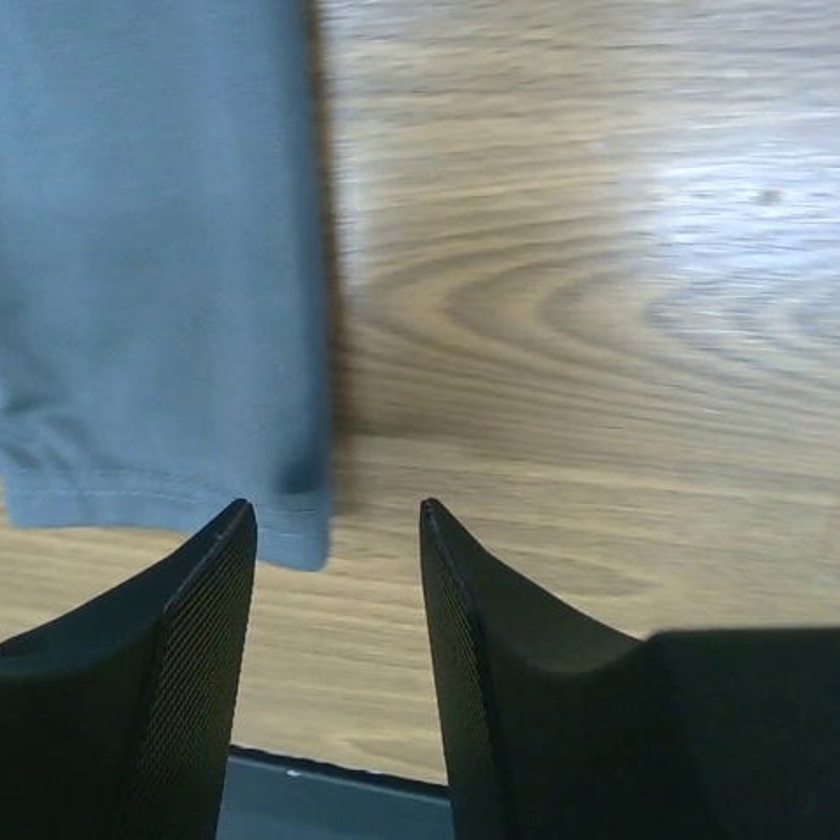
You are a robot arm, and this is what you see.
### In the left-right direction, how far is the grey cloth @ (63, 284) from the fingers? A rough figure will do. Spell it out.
Left six centimetres.

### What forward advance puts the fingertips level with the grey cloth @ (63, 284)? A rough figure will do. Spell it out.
Five centimetres.

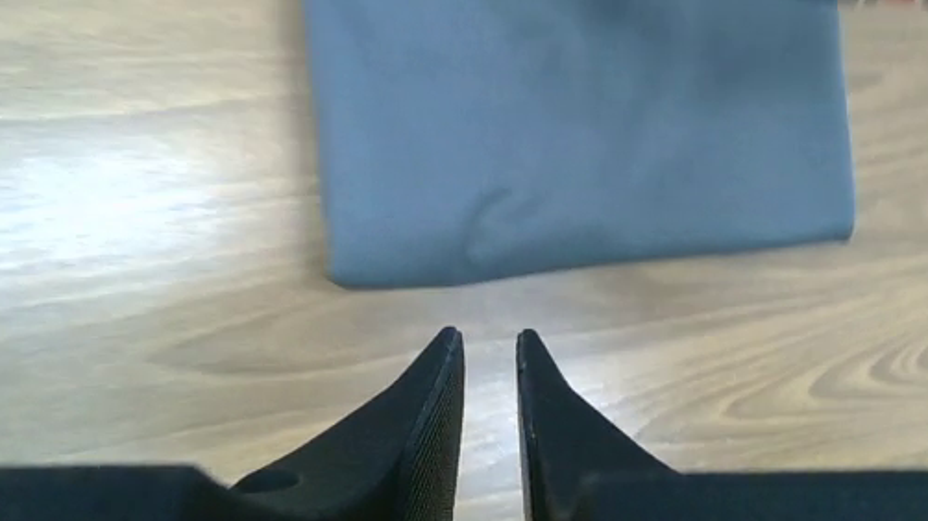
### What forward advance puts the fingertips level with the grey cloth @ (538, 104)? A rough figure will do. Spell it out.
Thirteen centimetres.

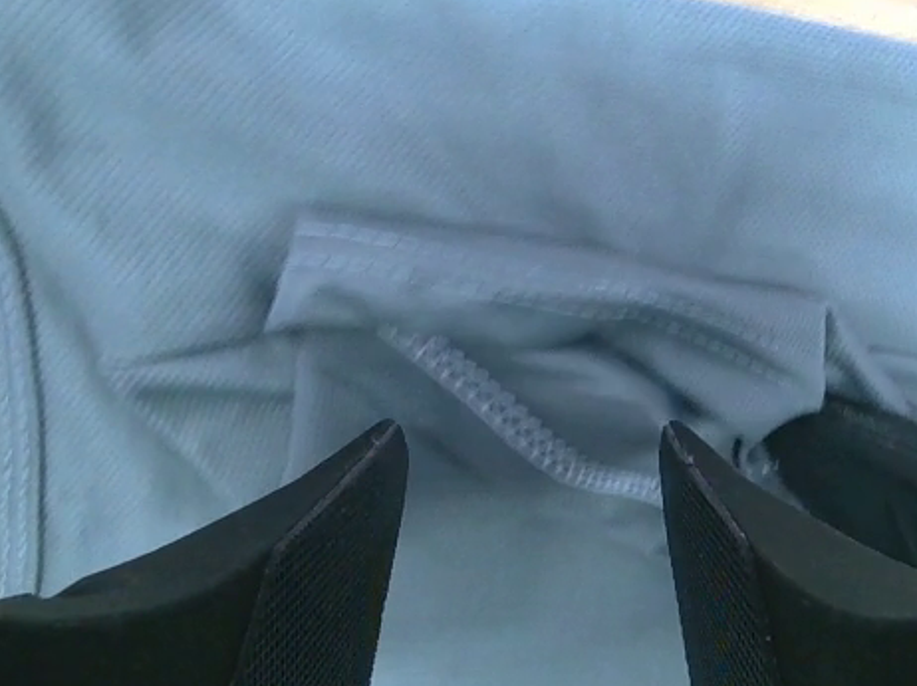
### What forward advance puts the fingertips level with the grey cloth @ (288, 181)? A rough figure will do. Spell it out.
Four centimetres.

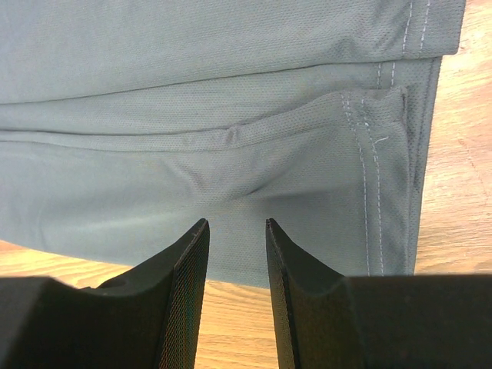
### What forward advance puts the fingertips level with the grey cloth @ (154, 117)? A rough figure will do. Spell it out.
Seven centimetres.

